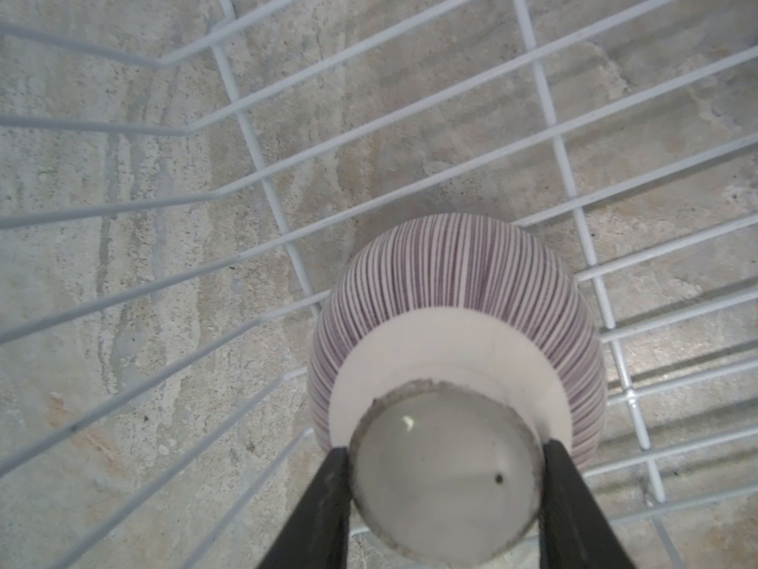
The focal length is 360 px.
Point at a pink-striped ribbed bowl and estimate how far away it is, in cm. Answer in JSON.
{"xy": [453, 301], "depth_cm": 9.4}
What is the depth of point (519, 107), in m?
0.151
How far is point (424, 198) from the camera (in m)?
0.162
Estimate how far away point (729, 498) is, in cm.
17.4
